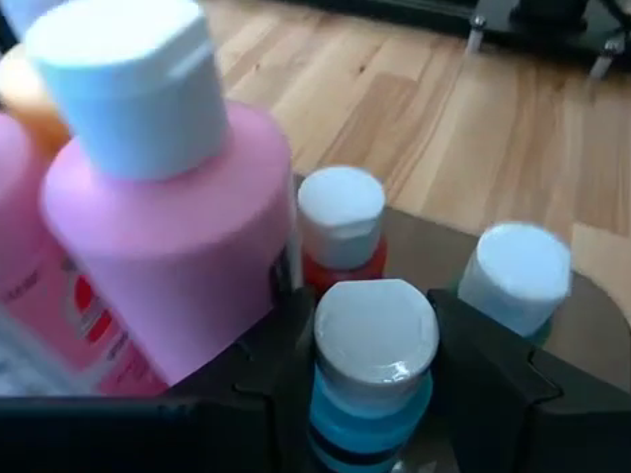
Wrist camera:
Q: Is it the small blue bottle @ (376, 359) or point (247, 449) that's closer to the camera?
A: point (247, 449)
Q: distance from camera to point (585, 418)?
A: 4.7 centimetres
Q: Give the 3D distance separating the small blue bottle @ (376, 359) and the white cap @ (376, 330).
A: 0.6 centimetres
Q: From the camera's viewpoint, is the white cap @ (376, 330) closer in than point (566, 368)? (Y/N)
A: N
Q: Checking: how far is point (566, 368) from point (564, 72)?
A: 38.0 centimetres
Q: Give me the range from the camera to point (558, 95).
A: 34.1 centimetres
